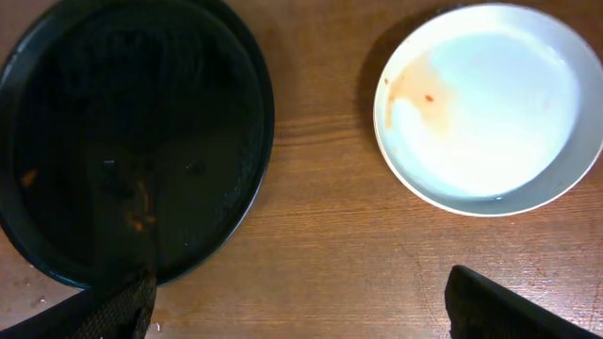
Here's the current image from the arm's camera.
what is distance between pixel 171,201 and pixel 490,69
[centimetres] 35.4 cm
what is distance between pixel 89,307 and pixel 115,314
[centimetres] 1.1 cm
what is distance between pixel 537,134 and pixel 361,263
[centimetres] 20.3 cm
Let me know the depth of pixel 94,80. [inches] 14.7 in
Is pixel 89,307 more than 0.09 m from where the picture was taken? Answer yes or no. No
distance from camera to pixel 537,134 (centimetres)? 27.9 cm
